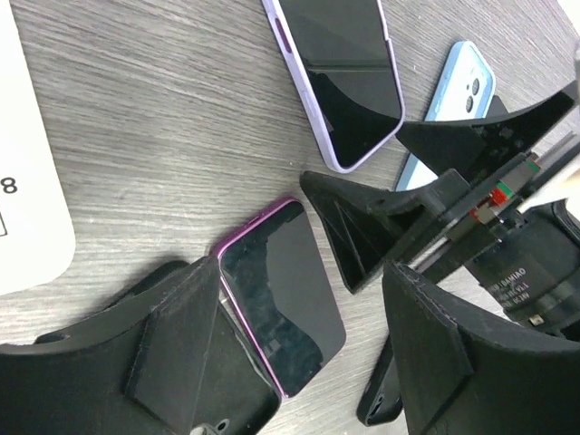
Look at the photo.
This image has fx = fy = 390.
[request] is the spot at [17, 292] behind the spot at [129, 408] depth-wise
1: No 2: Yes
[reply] 2: Yes
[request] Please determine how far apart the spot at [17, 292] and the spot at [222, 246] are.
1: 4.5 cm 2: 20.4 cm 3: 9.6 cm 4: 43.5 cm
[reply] 3: 9.6 cm
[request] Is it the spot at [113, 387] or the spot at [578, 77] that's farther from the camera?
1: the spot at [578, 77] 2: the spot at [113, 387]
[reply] 1: the spot at [578, 77]
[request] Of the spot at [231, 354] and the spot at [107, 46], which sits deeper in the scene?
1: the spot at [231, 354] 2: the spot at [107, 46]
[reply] 1: the spot at [231, 354]
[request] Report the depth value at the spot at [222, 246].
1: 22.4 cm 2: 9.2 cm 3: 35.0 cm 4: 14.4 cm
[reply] 1: 22.4 cm
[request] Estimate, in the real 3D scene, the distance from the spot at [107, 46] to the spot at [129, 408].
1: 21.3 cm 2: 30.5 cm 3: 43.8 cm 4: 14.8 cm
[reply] 4: 14.8 cm
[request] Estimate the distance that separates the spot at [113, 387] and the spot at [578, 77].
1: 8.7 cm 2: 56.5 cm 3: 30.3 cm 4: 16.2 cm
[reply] 4: 16.2 cm
